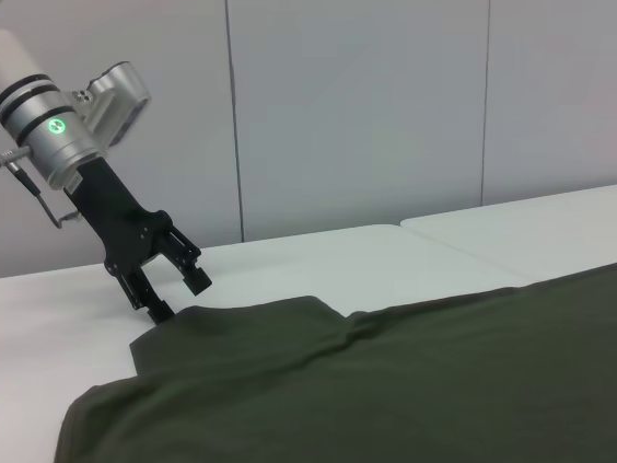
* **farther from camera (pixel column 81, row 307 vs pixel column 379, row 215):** pixel column 379, row 215
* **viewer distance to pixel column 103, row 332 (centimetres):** 58.9
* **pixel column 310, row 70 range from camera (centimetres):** 88.2
